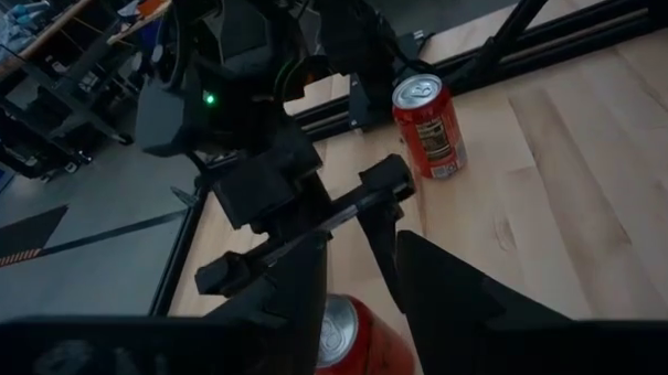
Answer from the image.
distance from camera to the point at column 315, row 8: 44.9 centimetres
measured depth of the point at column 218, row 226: 59.4 centimetres
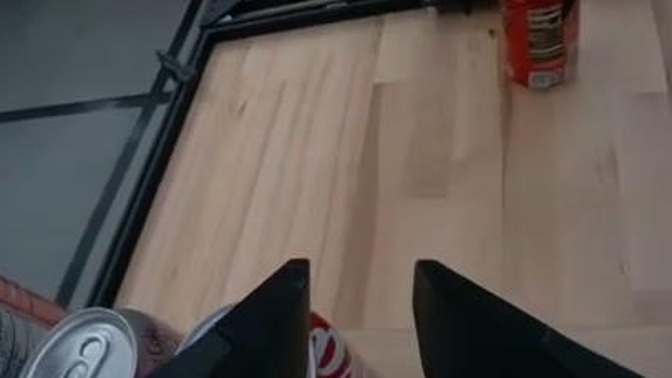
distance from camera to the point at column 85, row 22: 279.5 centimetres
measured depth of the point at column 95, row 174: 205.9 centimetres
